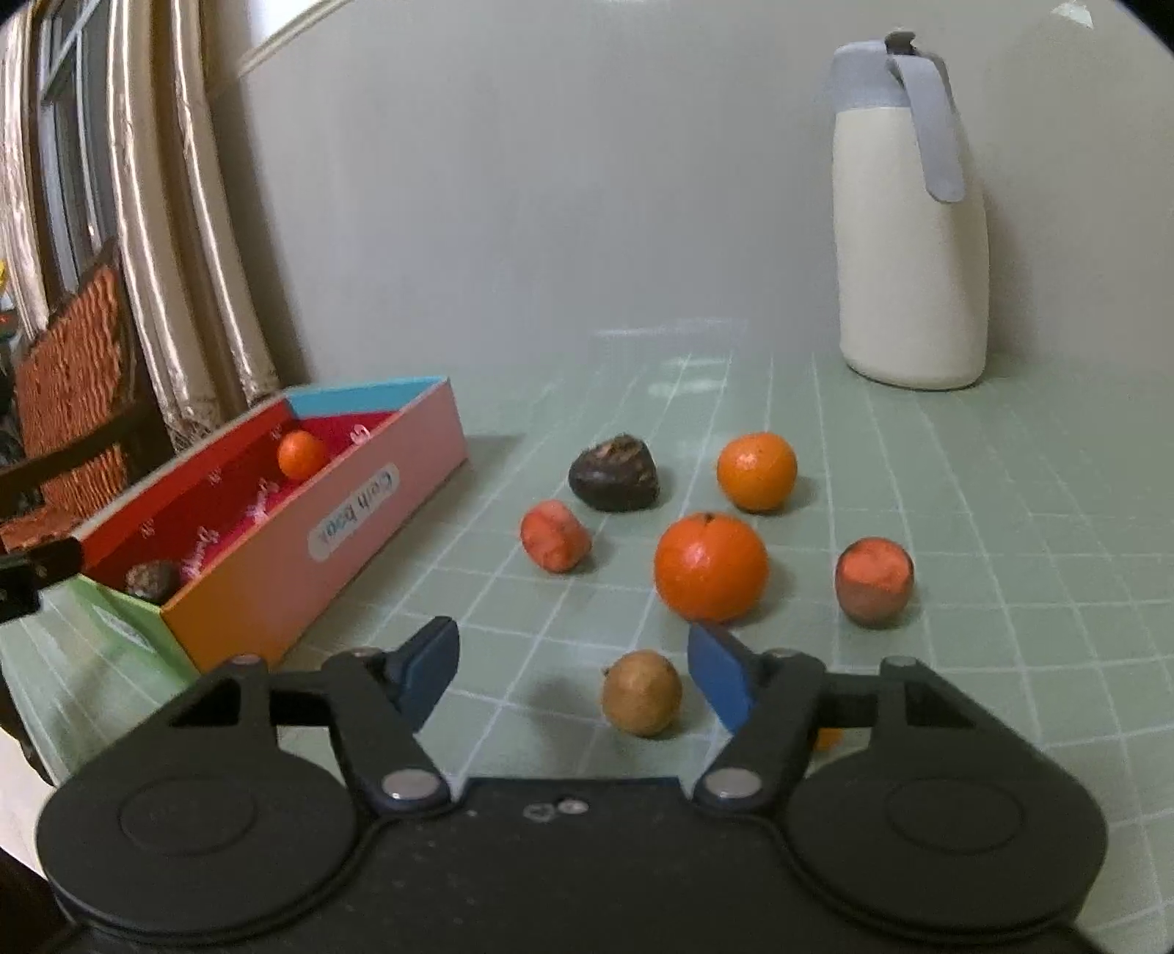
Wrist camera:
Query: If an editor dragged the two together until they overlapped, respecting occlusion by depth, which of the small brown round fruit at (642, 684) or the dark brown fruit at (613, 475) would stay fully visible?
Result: the small brown round fruit
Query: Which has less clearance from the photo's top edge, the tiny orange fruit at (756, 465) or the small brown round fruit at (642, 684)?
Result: the tiny orange fruit
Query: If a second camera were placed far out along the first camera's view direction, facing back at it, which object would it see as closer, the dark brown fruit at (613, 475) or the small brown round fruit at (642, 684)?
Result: the dark brown fruit
